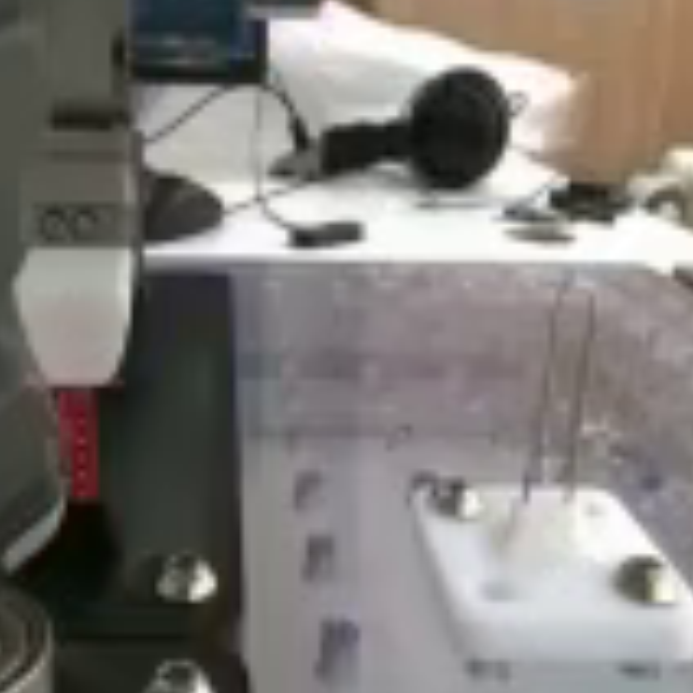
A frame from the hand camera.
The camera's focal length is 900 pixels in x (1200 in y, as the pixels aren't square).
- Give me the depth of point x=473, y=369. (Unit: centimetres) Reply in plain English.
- Point x=473, y=369 lies at roughly 26.7 cm from the camera.
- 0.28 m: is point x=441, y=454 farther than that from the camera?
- no
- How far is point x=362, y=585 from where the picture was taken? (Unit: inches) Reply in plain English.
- Along the camera's viewing axis, point x=362, y=585 is 6.4 in out.
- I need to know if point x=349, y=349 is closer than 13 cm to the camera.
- no
